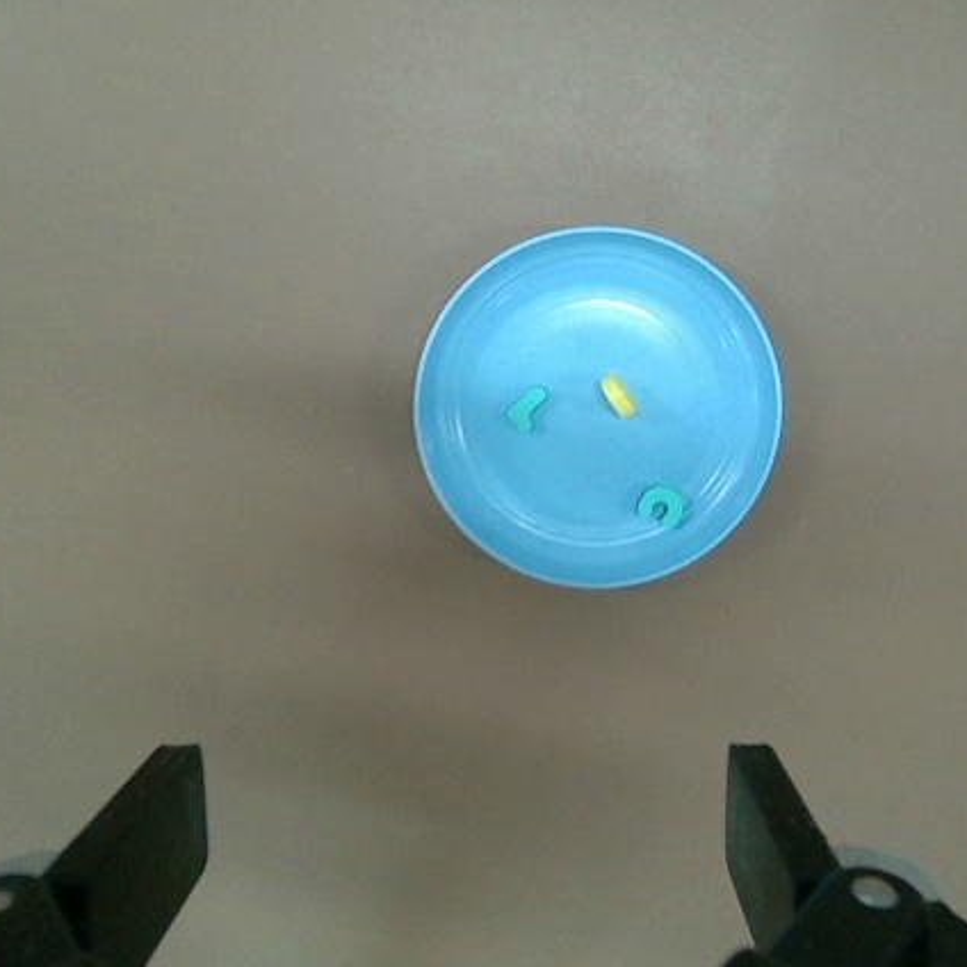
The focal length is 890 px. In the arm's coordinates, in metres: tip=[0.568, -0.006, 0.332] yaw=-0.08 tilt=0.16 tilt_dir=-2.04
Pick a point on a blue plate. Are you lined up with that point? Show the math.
Blue plate: at (587, 493)
Spot straight below the gripper: (542, 400)
Gap right in the image ≈ 0.024 m
Gap up in the image ≈ -0.054 m
Image right, in the arm's axes = (cos(yaw), sin(yaw)) = (cos(-0.08), sin(-0.08)) = (0.997, -0.080)
Image up, in the arm's axes = (-sin(yaw), cos(yaw)) = (0.080, 0.997)
Move = gap right × image right + gap up × image up = 0.024 × (0.997, -0.080) + (-0.054) × (0.080, 0.997) = (0.020, -0.056) m
Target = tip + move = (0.568, -0.006) + (0.020, -0.056) = (0.588, -0.062) m
Distance to move = √(0.020² + (-0.056)²) = 0.059 m
Lined up (within 0.02 m)? 0.059 ≥ 0.02, so no
